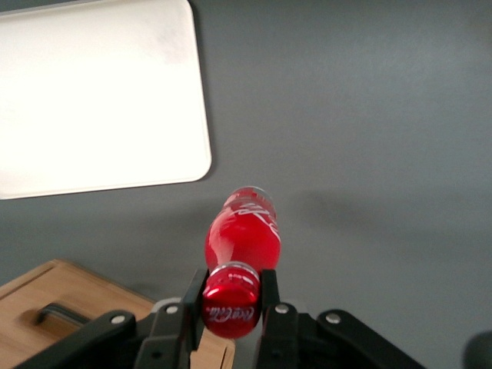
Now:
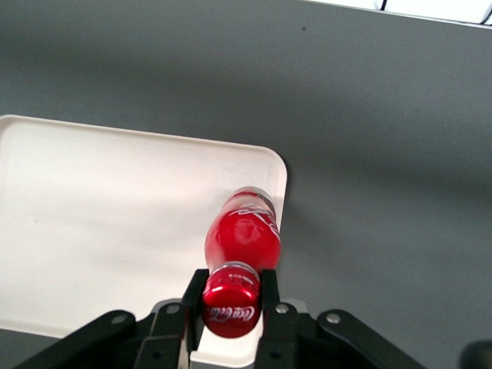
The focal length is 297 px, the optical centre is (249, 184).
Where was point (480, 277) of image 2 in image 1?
[369, 57]
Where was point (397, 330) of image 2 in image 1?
[310, 119]
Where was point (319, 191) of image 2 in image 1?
[221, 20]
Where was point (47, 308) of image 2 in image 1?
[43, 175]
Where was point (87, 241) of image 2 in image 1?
[54, 115]
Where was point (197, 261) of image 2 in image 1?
[141, 106]
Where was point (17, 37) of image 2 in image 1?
out of view
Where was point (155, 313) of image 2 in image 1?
on the gripper
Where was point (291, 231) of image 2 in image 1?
[207, 60]
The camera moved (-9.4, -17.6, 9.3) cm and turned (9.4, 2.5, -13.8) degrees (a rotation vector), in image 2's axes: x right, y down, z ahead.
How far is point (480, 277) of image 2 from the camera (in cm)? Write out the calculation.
Same point in image 1: (369, 57)
Lens distortion: small
Corrected for the turn = (369, 57) rotated by (-9.4, -2.5, 13.8) degrees = (369, 141)
Disparity in y = 141 - 277 = -136 px
Pixels from centre = 141 - 184 = -43 px
Depth = (focal length × move down - pixels from centre × move ahead) / disparity = (297 × (-17.6) - (-43) × 9.3) / (-136) = (-5227.2 - (-399.9)) / (-136) = -4827.3 / (-136) = 35.5 cm
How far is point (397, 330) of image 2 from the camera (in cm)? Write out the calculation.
Same point in image 1: (310, 119)
Lens distortion: small
Corrected for the turn = (310, 119) rotated by (-9.4, -2.5, 13.8) degrees = (303, 183)
Disparity in y = 183 - 330 = -147 px
Pixels from centre = 183 - 184 = -1 px
Depth = (focal length × move down - pixels from centre × move ahead) / disparity = (297 × (-17.6) - (-1) × 9.3) / (-147) = (-5227.2 - (-9.3)) / (-147) = -5217.9 / (-147) = 35.5 cm
